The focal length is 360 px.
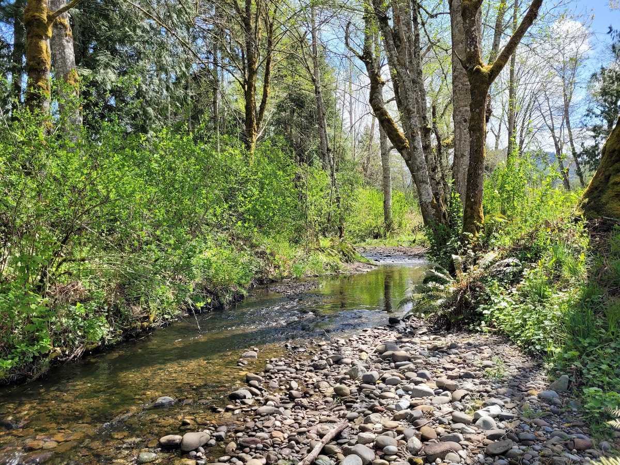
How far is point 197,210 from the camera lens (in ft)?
22.3

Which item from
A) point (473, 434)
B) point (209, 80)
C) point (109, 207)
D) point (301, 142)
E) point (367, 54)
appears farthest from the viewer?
point (301, 142)

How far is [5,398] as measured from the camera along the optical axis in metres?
4.06

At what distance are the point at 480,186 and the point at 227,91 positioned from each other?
19.5m

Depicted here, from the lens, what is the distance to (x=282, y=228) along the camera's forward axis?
1248 cm

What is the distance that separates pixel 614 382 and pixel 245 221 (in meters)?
9.64

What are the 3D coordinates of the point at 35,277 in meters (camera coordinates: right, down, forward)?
(-3.41, 0.56, 4.45)

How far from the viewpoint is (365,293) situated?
9516mm

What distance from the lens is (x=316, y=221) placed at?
14250mm

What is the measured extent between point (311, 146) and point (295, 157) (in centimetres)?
472

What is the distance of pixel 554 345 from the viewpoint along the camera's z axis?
3.68 metres

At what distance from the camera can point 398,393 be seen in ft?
12.2

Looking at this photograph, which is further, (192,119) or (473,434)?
(192,119)

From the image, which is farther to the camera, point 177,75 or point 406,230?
point 406,230

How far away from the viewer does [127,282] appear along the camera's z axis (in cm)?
564

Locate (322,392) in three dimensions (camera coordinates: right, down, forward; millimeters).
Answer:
(139, 1838, 4102)

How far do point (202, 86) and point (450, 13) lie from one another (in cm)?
1124

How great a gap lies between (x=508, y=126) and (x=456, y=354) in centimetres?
2331

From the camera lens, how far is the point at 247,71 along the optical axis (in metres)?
15.1

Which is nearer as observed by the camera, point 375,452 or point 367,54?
point 375,452

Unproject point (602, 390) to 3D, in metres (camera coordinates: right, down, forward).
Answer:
(2.34, 1.27, 2.86)

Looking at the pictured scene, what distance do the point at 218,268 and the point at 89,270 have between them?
314 centimetres

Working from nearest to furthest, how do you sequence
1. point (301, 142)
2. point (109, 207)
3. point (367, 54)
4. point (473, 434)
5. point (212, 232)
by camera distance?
point (473, 434) → point (109, 207) → point (212, 232) → point (367, 54) → point (301, 142)
